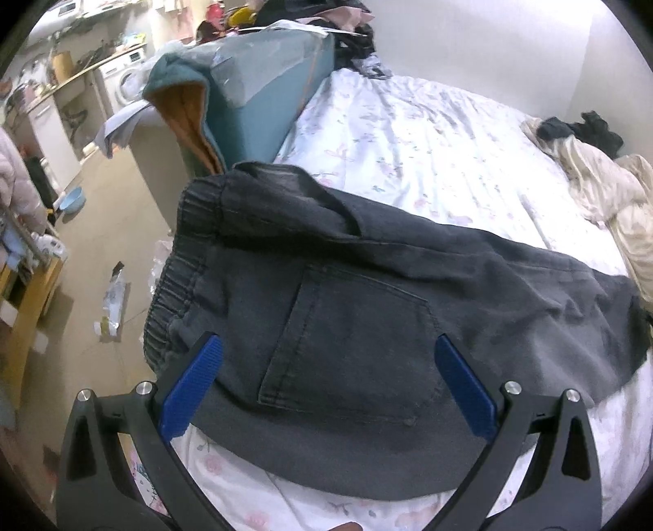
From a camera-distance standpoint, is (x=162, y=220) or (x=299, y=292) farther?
(x=162, y=220)

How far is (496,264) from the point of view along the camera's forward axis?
0.874 ft

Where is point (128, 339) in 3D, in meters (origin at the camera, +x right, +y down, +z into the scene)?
(-0.677, 0.261, 0.623)

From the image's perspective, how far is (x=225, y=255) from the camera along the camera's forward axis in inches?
8.87

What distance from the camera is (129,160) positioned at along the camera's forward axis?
127.0cm

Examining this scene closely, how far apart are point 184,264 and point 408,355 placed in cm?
23.1

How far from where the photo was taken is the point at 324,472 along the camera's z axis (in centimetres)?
15.3

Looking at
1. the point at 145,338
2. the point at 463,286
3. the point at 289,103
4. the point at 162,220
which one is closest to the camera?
the point at 145,338

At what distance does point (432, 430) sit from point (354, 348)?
0.11m

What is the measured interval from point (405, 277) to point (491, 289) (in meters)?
0.11

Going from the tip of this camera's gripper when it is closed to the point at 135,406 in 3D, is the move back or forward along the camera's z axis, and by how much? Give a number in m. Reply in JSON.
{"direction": "back", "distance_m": 0.080}

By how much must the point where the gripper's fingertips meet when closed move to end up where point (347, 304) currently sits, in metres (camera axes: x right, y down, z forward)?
(0.018, 0.004, 0.099)

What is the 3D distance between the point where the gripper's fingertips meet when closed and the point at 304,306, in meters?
0.09

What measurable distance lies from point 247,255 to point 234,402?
0.447ft

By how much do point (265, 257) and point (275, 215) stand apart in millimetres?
55

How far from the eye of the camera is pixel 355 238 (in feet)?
0.70

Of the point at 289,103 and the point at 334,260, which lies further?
the point at 289,103

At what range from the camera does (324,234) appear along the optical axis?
20.7 cm

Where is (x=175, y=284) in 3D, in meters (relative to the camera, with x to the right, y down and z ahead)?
(-0.145, 0.021, 0.207)

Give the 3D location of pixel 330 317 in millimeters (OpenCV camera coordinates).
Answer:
(3, 49, 220)

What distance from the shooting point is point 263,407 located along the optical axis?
0.18 metres

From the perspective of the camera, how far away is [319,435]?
0.18 m

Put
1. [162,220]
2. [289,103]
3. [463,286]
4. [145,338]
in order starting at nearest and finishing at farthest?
[145,338] → [463,286] → [289,103] → [162,220]

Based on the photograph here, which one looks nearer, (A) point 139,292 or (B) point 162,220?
(A) point 139,292

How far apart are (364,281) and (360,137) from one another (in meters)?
0.32

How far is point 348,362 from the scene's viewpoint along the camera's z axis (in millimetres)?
208

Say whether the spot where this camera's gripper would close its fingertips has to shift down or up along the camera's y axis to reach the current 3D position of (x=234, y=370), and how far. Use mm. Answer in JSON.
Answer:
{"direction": "down", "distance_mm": 55}
